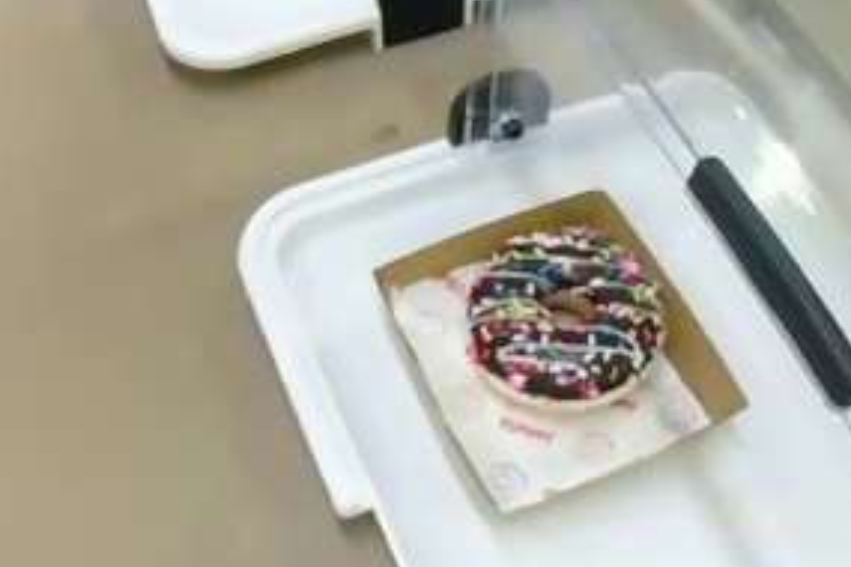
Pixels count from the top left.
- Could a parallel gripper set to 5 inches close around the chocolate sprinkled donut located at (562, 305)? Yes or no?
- yes
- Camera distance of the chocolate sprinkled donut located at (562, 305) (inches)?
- 19.9 inches
